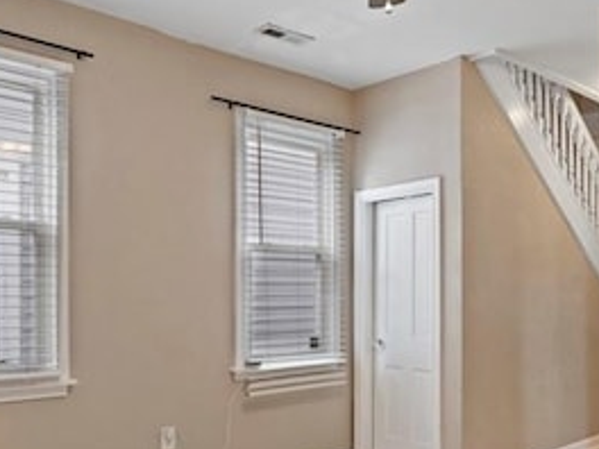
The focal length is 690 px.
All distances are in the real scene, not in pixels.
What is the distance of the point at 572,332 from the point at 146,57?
344 centimetres

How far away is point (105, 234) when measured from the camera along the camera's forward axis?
3.81m

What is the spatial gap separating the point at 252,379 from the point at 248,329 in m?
0.31

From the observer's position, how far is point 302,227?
467 cm

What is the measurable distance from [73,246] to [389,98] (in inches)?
91.0

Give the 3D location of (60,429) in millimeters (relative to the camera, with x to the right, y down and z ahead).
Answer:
(-1196, 1049, 3563)

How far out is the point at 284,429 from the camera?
4.41m

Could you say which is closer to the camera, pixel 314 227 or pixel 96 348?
pixel 96 348

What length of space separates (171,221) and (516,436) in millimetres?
2599

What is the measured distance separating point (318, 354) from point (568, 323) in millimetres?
1861

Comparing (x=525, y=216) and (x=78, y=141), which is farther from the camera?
(x=525, y=216)

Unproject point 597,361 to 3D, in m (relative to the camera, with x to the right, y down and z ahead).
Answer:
(2.31, 1.06, 5.09)

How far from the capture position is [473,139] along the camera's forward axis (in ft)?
14.3

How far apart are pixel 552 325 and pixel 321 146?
2.06m

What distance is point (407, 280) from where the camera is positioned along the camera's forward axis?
4.61 meters

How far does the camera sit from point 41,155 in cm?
365

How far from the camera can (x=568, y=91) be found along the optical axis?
17.1 ft

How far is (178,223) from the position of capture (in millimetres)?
4096

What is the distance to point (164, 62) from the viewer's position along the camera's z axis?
4140mm

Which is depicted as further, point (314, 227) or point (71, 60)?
point (314, 227)

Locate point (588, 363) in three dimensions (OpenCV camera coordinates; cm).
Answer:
(220, 106, 501)
